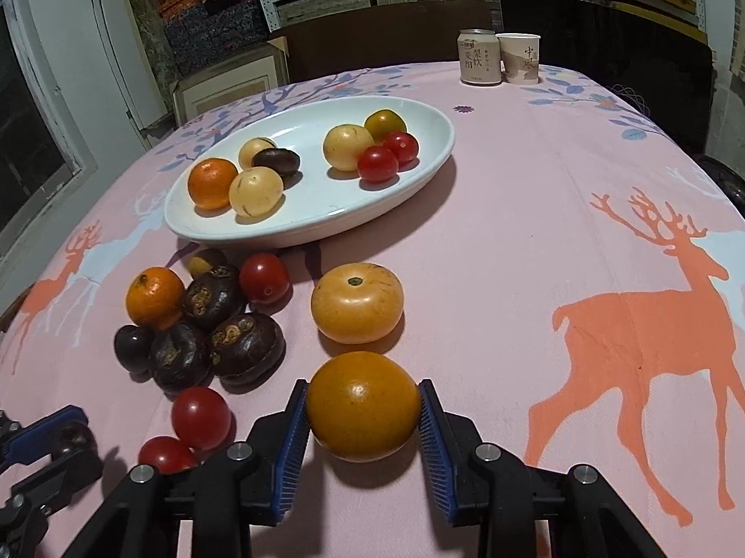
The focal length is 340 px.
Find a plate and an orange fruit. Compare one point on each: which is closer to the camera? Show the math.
Plate: at (325, 202), depth ≈ 23.9 cm
Orange fruit: at (361, 401), depth ≈ 9.5 cm
Comparison: 9.5 < 23.9
Answer: orange fruit
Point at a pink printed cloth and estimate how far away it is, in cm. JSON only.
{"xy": [603, 323], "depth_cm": 14.2}
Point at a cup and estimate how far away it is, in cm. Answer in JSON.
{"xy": [519, 48], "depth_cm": 34.8}
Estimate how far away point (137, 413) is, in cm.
16.0
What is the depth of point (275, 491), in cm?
6.6
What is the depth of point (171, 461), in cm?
11.7
